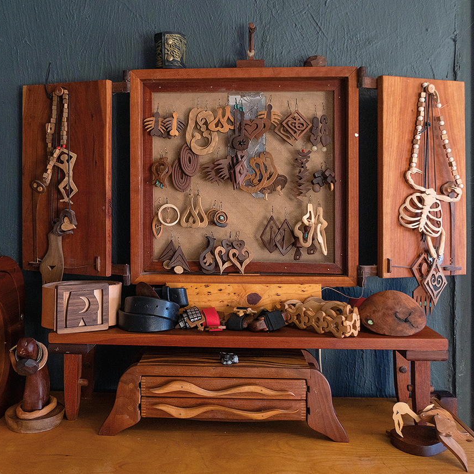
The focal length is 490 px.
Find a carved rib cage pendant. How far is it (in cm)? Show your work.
Location: (422, 213)
Edge pixels: (408, 195), (440, 234)
Size in the image = √((440 - 408)² + (234 - 195)²) = 50 px
Actual size ≈ 8.6 cm
Distance from the camera = focal length · actual size / size in the image = 490 · 8.6 / 50 = 84.3 cm
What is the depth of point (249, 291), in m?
0.828
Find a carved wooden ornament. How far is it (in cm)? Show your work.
Location: (392, 314)
Edge pixels: (359, 309), (426, 320)
Size in the image = √((426 - 359)² + (320 - 309)²) = 68 px
Actual size ≈ 10.4 cm
Distance from the camera = focal length · actual size / size in the image = 490 · 10.4 / 68 = 74.9 cm
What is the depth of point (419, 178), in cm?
83.9
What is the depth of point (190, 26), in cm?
88.1
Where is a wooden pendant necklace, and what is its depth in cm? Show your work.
Location: (428, 197)
Edge pixels: (430, 83), (430, 310)
Size in the image = 310 - 83 = 227 px
Actual size ≈ 38.7 cm
Distance from the camera = focal length · actual size / size in the image = 490 · 38.7 / 227 = 83.5 cm
